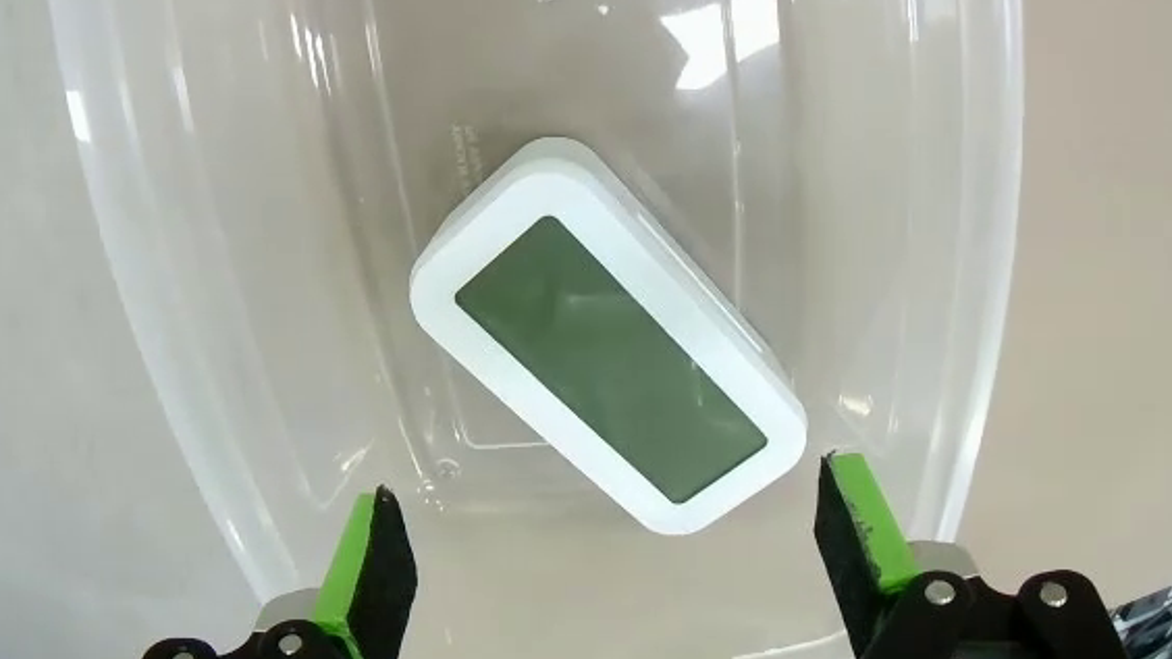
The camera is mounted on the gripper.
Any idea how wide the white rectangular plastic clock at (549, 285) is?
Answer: 0.074 meters
